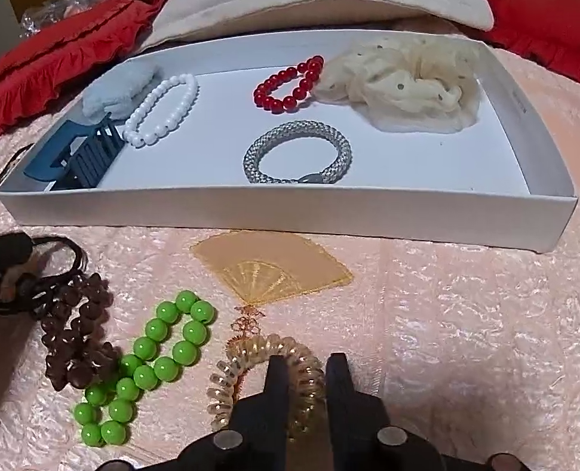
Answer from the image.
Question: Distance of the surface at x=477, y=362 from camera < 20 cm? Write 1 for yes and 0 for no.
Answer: 1

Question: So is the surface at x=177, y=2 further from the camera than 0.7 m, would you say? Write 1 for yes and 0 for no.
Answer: 0

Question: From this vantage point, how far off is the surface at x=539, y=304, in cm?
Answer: About 13 cm.

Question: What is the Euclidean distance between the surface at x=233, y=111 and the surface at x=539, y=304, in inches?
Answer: About 9 in.

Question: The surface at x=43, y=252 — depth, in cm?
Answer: About 19 cm.

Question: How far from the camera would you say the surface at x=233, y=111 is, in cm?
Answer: About 26 cm.

